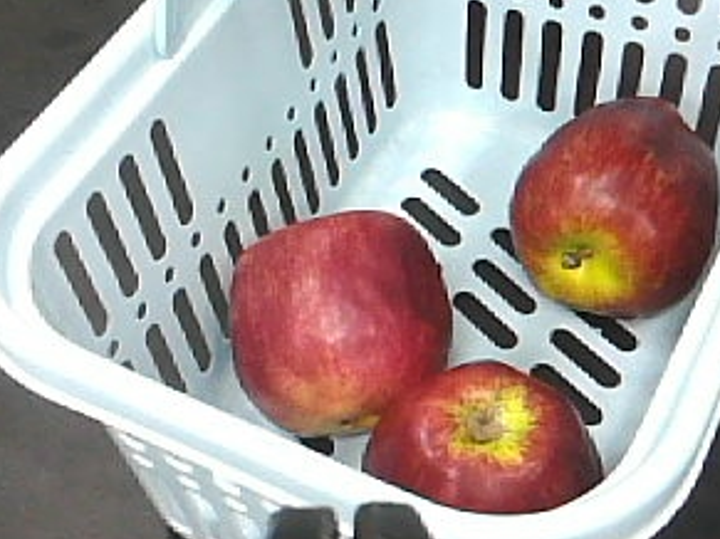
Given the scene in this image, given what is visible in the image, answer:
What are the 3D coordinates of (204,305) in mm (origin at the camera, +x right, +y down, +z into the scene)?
(-54, 13, 420)

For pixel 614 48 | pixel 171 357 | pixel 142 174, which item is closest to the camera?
pixel 142 174

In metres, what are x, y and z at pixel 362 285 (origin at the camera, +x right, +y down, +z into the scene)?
(0.001, 0.006, 0.394)

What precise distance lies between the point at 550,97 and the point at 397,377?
6.72 inches

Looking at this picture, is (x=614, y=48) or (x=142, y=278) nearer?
(x=142, y=278)

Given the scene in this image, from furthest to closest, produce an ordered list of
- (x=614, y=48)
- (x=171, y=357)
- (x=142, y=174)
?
1. (x=614, y=48)
2. (x=171, y=357)
3. (x=142, y=174)

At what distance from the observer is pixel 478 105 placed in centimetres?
52.4

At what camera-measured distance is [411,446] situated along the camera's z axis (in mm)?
363

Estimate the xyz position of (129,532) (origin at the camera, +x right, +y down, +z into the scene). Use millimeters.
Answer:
(-81, 94, 427)

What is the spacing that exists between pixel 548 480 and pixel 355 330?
8.2 centimetres

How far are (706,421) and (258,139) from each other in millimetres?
204

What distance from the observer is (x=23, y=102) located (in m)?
0.577

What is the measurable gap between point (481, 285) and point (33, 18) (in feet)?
0.967

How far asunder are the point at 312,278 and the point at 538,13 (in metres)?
0.160

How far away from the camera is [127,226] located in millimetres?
366

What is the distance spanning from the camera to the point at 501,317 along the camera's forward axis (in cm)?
45.7

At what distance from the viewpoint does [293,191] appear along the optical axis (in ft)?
1.509

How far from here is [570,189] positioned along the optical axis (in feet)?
1.373

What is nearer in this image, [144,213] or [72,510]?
[144,213]

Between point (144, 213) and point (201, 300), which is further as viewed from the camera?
point (201, 300)

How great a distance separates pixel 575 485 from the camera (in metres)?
0.348

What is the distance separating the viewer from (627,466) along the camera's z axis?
0.883 feet
